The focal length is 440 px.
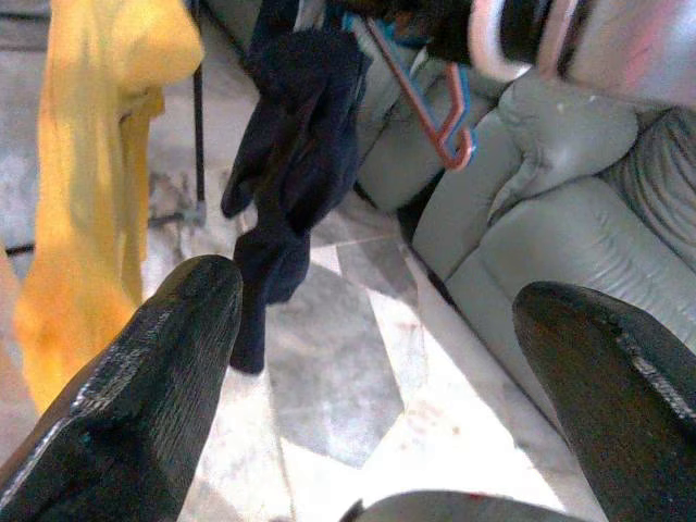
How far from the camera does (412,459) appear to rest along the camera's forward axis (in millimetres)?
923

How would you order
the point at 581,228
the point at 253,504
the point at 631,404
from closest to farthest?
the point at 631,404 → the point at 253,504 → the point at 581,228

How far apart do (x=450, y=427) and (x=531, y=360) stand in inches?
39.21

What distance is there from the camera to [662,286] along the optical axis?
3.024 ft

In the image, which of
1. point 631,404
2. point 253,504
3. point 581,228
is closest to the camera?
point 631,404

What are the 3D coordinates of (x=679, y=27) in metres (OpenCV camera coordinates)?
(0.113, -0.080, 0.152)

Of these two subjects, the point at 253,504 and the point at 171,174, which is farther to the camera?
the point at 171,174

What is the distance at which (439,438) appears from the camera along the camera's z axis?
3.207 ft

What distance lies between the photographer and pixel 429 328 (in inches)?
45.71

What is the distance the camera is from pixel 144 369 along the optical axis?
6.0 centimetres

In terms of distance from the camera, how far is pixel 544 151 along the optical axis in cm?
93.5

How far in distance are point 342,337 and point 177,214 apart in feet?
1.524

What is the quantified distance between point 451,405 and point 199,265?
3.454ft

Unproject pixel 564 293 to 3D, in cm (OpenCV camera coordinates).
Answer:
(4.3, 0.7, 8.9)

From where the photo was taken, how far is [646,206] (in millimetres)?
1001

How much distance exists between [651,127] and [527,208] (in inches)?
14.02

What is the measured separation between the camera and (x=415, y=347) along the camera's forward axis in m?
1.102

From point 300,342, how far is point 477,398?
0.474m

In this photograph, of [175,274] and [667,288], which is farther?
[667,288]

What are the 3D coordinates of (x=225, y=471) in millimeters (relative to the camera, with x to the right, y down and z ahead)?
(-218, 369, 770)

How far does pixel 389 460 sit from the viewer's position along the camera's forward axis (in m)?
0.901

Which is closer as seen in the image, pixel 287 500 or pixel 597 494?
pixel 597 494

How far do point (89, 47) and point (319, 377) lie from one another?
796 millimetres
